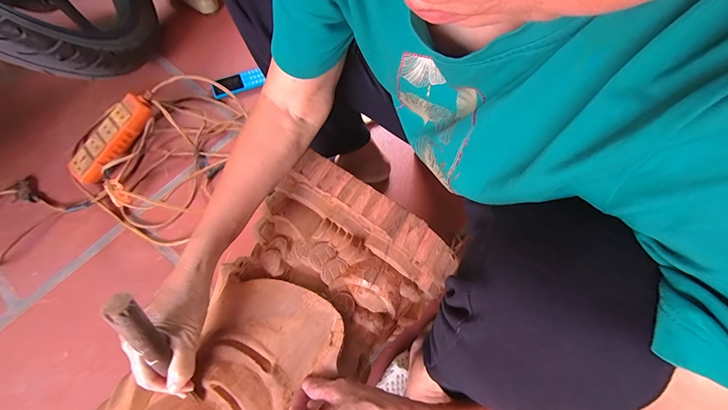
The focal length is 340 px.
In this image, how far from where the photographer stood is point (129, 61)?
0.702m

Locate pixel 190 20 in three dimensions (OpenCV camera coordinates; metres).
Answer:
(-0.443, -0.470, 0.855)

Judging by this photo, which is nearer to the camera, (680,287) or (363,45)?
(680,287)

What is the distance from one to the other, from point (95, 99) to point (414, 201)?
0.737 metres

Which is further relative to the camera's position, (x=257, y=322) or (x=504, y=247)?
(x=257, y=322)

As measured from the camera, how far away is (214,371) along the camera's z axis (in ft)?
1.249

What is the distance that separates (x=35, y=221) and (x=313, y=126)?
608mm

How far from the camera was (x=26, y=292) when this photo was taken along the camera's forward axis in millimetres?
587

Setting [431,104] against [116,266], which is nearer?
[431,104]

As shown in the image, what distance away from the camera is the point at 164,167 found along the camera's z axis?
692mm

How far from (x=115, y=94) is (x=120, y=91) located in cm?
1.8

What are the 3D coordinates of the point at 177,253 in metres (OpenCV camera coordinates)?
(-0.349, 0.091, 0.628)

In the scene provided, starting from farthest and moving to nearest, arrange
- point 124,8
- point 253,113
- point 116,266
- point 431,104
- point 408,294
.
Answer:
point 124,8
point 116,266
point 408,294
point 253,113
point 431,104

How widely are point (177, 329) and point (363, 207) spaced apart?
242 mm

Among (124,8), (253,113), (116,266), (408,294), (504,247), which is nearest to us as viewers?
(504,247)

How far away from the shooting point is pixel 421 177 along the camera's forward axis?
70.5 cm

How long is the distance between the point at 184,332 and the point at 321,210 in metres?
0.205

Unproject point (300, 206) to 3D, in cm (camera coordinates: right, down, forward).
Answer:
(-8.7, 0.2, 45.9)

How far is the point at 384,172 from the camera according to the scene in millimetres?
669

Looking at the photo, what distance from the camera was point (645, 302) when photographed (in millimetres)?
134

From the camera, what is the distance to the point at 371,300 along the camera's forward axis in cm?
41.7

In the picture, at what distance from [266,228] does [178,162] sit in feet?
1.174

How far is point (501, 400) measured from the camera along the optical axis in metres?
0.188
